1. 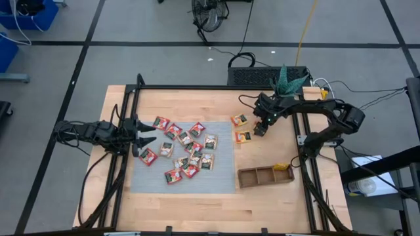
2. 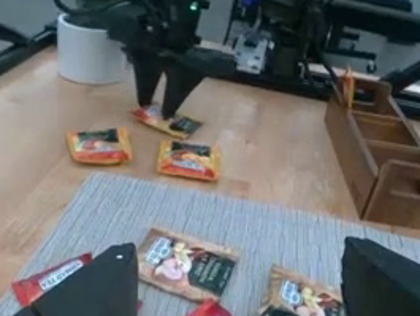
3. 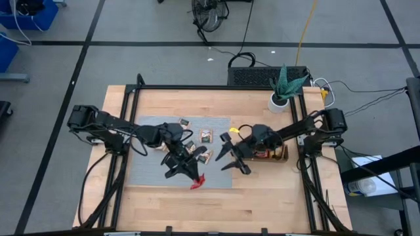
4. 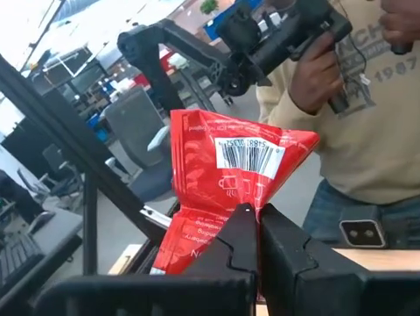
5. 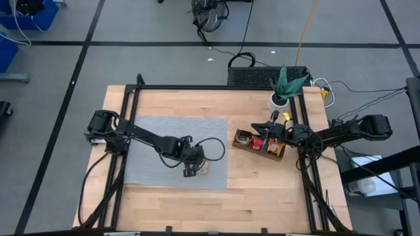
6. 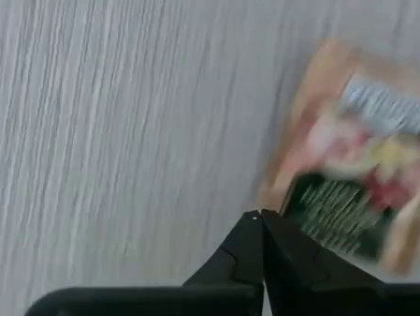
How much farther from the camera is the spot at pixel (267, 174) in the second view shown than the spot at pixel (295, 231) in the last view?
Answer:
18.0 inches.
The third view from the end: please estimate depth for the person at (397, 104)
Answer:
Approx. 19.1 inches.
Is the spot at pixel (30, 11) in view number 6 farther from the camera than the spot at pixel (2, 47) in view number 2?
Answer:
No.
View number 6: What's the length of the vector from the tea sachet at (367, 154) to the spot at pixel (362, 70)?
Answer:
Approx. 1.3 inches.
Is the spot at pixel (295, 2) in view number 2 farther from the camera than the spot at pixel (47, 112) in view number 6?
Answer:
Yes.
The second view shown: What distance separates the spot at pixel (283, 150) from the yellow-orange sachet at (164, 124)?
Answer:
Approx. 5.5 inches.
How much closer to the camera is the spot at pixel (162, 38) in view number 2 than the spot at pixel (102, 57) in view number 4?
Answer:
127.9 inches.
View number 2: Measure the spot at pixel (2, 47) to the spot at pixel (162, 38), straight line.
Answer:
Approx. 12.0 inches.
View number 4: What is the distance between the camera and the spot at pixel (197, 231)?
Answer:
Approx. 4.5 inches.
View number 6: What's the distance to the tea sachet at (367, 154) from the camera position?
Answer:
Approx. 4.4 inches.
